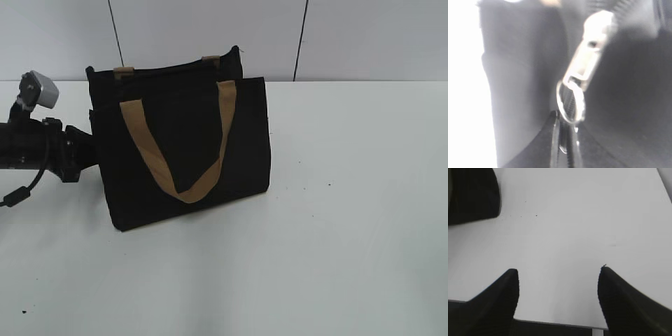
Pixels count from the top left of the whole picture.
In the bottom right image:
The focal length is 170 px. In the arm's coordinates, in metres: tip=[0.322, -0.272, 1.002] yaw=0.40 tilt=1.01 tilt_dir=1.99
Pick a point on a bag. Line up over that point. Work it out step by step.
Bag: pixel (469, 196)
Where the gripper would land: (561, 330)
Gap right in the image ≈ -0.211 m
Gap up in the image ≈ 0.280 m
Image right, in the arm's axes = (cos(yaw), sin(yaw)) = (cos(0.40), sin(0.40)) = (0.921, 0.389)
Image up, in the arm's axes = (-sin(yaw), cos(yaw)) = (-0.389, 0.921)
Move = gap right × image right + gap up × image up = -0.211 × (0.921, 0.389) + 0.280 × (-0.389, 0.921) = (-0.303, 0.176) m
Target = tip + move = (0.322, -0.272) + (-0.303, 0.176) = (0.019, -0.096) m
Distance to move = √((-0.303)² + 0.176²) = 0.350 m
Lined up already (within 0.02 m)? 0.350 ≥ 0.02, so no
